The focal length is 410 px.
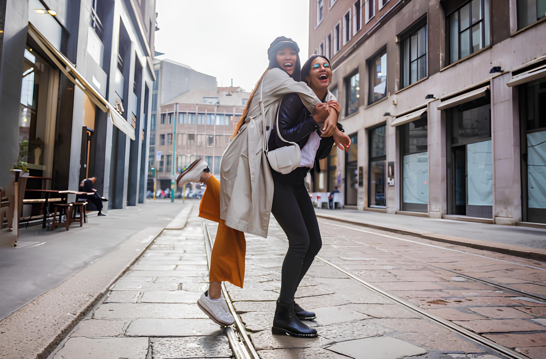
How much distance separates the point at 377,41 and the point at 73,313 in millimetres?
20076

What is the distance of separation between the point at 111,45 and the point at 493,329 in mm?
14046

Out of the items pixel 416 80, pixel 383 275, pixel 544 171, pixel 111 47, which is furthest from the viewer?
pixel 416 80

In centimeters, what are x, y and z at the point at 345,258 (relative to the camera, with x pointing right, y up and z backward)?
(99, -107, -559)

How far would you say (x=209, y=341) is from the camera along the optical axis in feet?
7.97

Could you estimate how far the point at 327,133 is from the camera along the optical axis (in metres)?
2.38

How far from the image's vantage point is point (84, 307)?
2.88 meters

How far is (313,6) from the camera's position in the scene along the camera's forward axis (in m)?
32.2

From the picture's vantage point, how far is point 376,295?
3.51 meters

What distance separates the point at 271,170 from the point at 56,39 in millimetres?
8394

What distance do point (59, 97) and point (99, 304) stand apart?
7.07 meters

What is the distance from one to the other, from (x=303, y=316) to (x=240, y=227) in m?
0.86

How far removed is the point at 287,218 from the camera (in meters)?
2.41

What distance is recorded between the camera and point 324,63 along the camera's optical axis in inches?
101

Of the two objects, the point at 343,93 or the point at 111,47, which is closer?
the point at 111,47

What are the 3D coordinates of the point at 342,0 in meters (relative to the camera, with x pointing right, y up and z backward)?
(4.28, 10.94, -25.08)

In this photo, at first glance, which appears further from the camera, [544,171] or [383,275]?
[544,171]

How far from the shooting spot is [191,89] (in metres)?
68.6

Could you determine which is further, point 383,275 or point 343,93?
point 343,93

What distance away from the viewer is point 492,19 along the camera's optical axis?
469 inches

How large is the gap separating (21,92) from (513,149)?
37.3 feet

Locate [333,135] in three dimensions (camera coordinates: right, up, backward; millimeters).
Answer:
(365, 263, -2473)

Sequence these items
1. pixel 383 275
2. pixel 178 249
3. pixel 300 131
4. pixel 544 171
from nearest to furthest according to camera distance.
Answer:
1. pixel 300 131
2. pixel 383 275
3. pixel 178 249
4. pixel 544 171
